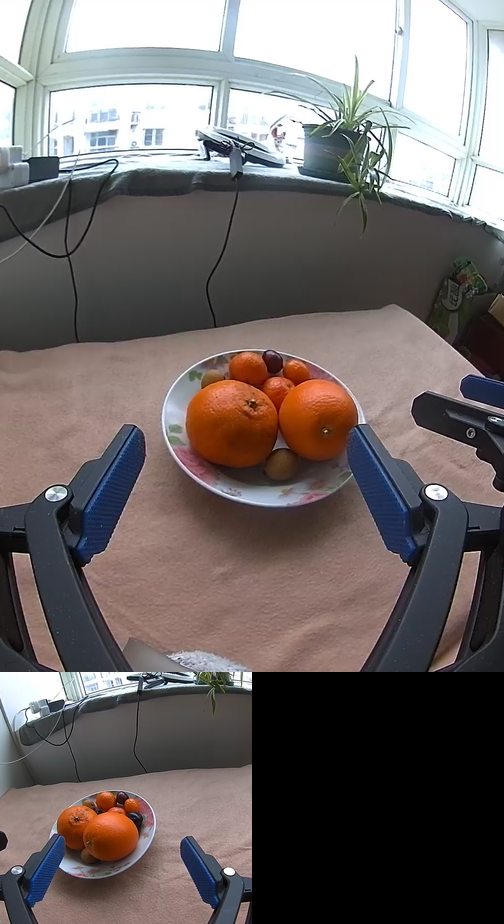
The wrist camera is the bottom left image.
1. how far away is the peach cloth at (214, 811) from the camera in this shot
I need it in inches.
10.2 in
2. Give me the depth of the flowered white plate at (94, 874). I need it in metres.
0.193 m
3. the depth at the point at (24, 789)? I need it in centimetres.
48.6 cm
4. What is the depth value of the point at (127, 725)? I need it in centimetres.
45.1 cm
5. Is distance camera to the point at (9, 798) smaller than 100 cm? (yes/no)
yes
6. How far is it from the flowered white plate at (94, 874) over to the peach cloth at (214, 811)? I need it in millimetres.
219 mm
